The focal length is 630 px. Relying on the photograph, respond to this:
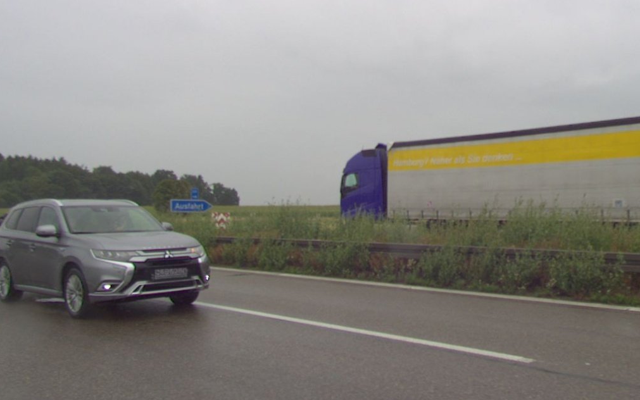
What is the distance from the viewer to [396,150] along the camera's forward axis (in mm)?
23802

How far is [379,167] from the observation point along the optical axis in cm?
2457

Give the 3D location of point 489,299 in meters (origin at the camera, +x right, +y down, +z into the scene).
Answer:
(2.99, 1.70, 10.84)

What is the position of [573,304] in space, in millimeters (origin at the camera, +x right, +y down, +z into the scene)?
(3868, 1553, 9244)

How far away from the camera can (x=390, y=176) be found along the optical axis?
78.9ft

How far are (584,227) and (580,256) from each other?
0.52 meters

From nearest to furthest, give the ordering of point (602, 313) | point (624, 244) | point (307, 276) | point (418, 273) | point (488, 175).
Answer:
point (602, 313) < point (624, 244) < point (418, 273) < point (307, 276) < point (488, 175)

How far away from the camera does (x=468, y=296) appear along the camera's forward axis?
11.1m

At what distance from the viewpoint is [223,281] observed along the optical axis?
1381 centimetres

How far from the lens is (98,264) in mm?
10885

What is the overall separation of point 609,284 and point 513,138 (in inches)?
441

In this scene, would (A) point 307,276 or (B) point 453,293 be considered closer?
(B) point 453,293

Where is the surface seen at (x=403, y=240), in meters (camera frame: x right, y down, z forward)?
(1.82, 0.85, 13.55)

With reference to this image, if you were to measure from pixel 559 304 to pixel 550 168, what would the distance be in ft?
34.2

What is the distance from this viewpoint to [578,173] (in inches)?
718

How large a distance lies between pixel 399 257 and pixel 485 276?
7.44 ft

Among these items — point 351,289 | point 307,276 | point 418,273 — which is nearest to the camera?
point 351,289

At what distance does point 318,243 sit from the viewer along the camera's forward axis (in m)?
15.1

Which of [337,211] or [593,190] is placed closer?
[337,211]

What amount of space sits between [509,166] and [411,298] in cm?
1114

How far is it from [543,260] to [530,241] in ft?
1.42

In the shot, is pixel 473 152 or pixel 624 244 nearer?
pixel 624 244

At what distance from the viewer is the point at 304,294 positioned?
36.9 ft
